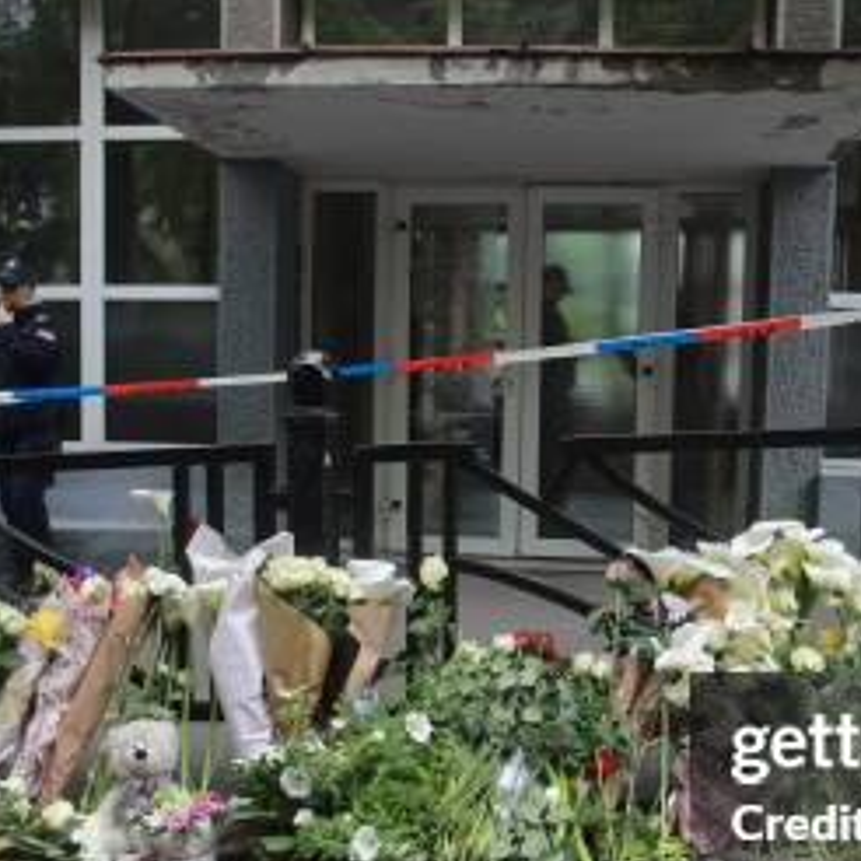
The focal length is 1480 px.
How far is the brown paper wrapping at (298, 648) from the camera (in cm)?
392.6
